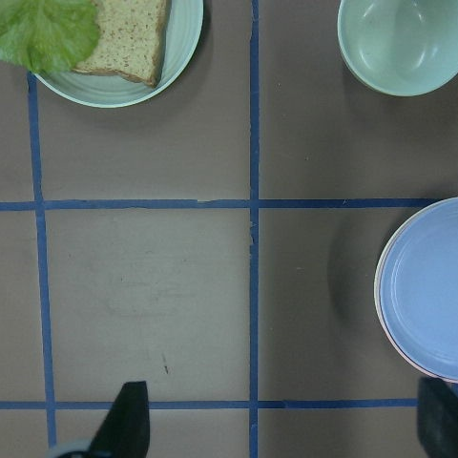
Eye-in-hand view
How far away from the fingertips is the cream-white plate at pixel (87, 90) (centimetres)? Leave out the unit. 41.6
